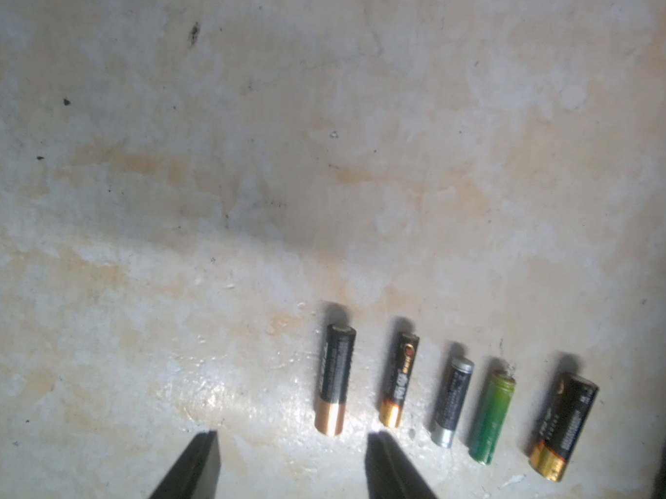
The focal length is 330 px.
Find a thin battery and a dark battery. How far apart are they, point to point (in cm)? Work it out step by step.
Thin battery: at (460, 367), depth ≈ 15.5 cm
Dark battery: at (574, 396), depth ≈ 15.4 cm
Difference in the image plane ≈ 5.5 cm
Depth difference = 15.5 - 15.4 = 0.1 cm
Distance = √(difference in the image plane² + depth difference²) = √(5.5² + 0.1²) = 5.5 cm
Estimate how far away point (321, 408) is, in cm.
15.6
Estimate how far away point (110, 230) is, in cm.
15.2
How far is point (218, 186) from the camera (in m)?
0.150
